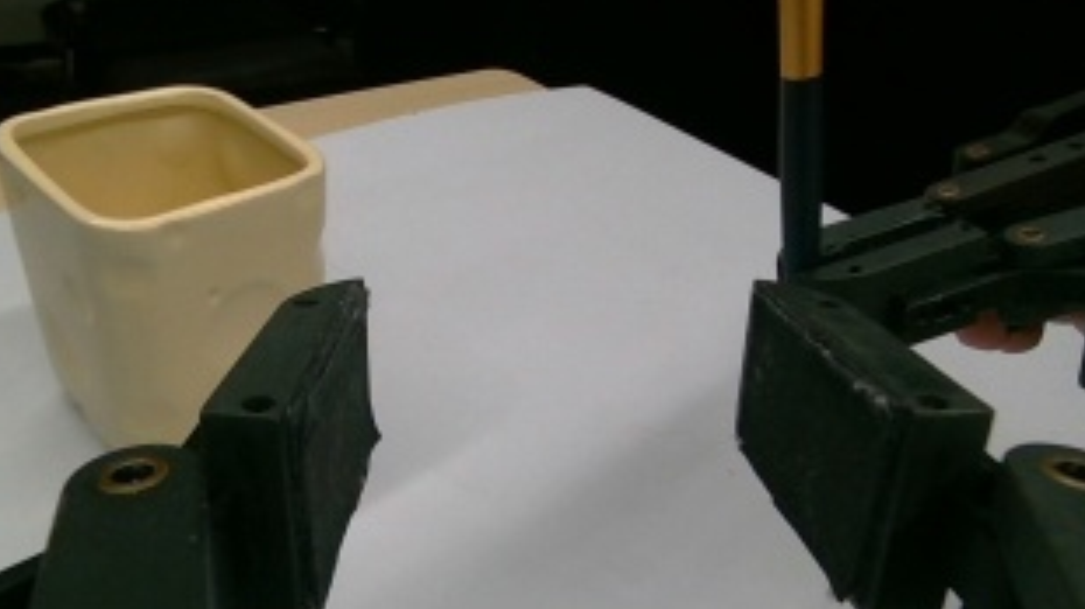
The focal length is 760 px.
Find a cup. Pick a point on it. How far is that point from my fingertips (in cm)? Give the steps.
Where the fingertips would meet: pixel (572, 389), depth ~ 11.4 cm
Cup: pixel (166, 190), depth ~ 29.0 cm
Forward = object depth - fingertip depth = 29.0 - 11.4 = 17.6 cm
Right of the fingertips ~ -14.0 cm
Down from the fingertips ~ -6.4 cm
Distance = sqrt(forward**2 + right**2 + down**2) = sqrt(17.6**2 + (-14.0)**2 + (-6.4)**2) = 23.4 cm
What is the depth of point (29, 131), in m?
0.242
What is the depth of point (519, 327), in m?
0.379
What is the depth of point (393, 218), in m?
0.440
